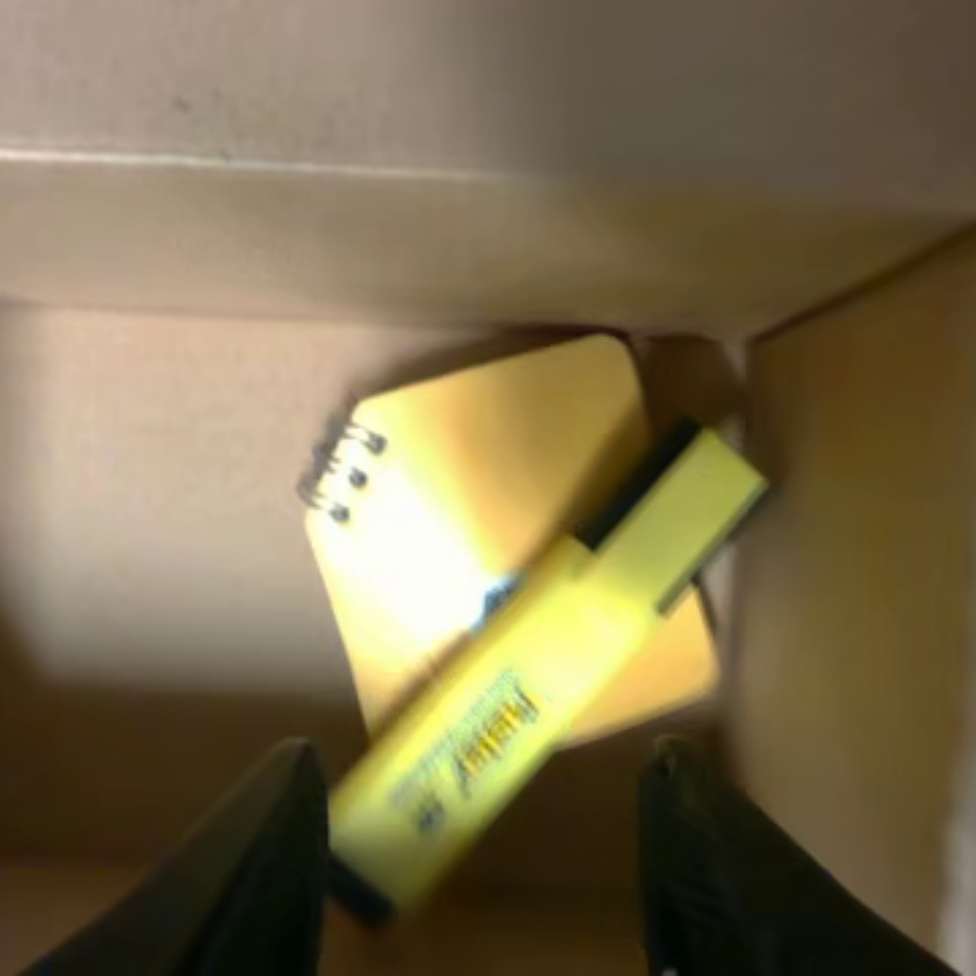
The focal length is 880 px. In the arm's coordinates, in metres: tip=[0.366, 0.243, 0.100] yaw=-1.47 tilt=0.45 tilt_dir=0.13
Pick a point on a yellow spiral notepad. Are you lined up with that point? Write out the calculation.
Yellow spiral notepad: at (462, 489)
Spot straight below the gripper: (484, 674)
Gap right in the picture ≈ -0.004 m
Gap up in the picture ≈ 0.036 m
Picture right, in the arm's axes = (cos(yaw), sin(yaw)) = (cos(-1.47), sin(-1.47)) = (0.101, -0.995)
Picture up, in the arm's axes = (-sin(yaw), cos(yaw)) = (0.995, 0.101)
Move = gap right × picture right + gap up × picture up = -0.004 × (0.101, -0.995) + 0.036 × (0.995, 0.101) = (0.035, 0.008) m
Target = tip + move = (0.366, 0.243) + (0.035, 0.008) = (0.401, 0.251) m
Distance to move = √(0.035² + 0.008²) = 0.036 m
Lined up (within 0.02 m)? 0.036 ≥ 0.02, so no
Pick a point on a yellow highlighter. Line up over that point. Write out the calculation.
Yellow highlighter: at (540, 676)
Spot straight below the gripper: (484, 674)
Gap right in the picture ≈ 0.011 m
Gap up in the picture ≈ 0.000 m
Picture right, in the arm's axes = (cos(yaw), sin(yaw)) = (cos(-1.47), sin(-1.47)) = (0.101, -0.995)
Picture up, in the arm's axes = (-sin(yaw), cos(yaw)) = (0.995, 0.101)
Move = gap right × picture right + gap up × picture up = 0.011 × (0.101, -0.995) + 0.000 × (0.995, 0.101) = (0.001, -0.011) m
Target = tip + move = (0.366, 0.243) + (0.001, -0.011) = (0.367, 0.232) m
Distance to move = √(0.001² + (-0.011)²) = 0.011 m
Already lined up (within 0.02 m)? 0.011 < 0.02, so yes
